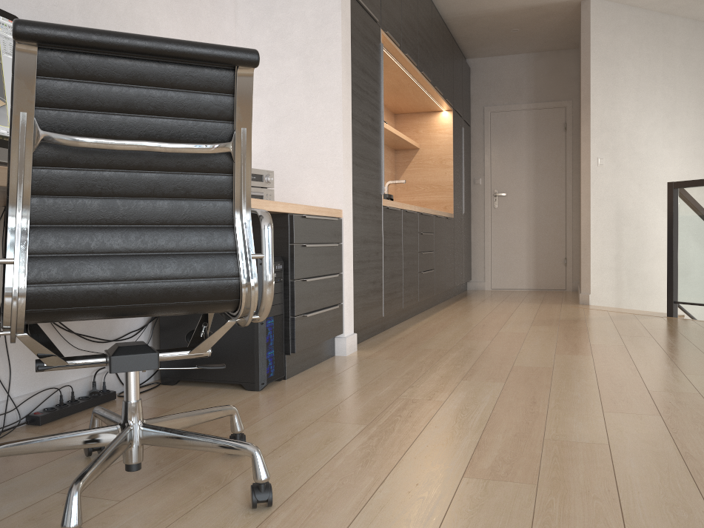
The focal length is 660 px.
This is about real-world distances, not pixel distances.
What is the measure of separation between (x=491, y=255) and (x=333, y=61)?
472 centimetres

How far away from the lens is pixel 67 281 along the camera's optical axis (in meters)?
1.33

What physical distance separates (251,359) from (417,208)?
268 cm

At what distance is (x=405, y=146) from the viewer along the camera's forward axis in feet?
21.3

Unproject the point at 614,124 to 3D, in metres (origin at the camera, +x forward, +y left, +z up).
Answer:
(5.88, -2.37, 1.26)

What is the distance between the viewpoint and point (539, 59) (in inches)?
291

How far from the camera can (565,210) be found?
7358 mm

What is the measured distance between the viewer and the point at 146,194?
140 centimetres

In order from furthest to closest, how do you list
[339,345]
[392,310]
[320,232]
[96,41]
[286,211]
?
[392,310] → [339,345] → [320,232] → [286,211] → [96,41]

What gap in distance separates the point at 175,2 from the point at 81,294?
2071mm

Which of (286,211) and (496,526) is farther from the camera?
(286,211)

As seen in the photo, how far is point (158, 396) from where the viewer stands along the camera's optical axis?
8.29ft

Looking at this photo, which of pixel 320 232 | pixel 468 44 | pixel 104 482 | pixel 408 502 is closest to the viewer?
pixel 408 502

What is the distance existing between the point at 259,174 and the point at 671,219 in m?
3.32

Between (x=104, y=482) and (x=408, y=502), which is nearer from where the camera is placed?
(x=408, y=502)

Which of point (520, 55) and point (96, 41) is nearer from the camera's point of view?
point (96, 41)

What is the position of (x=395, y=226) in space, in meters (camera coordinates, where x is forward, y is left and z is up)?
(4.37, -0.29, 0.25)

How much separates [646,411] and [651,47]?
4924 mm

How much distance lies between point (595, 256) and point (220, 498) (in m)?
4.99

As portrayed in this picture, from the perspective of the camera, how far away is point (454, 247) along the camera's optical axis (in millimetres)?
6567

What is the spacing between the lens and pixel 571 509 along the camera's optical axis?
1432mm

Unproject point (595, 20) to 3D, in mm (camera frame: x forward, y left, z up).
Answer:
(5745, -2143, 2143)

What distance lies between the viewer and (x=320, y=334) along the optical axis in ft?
10.1
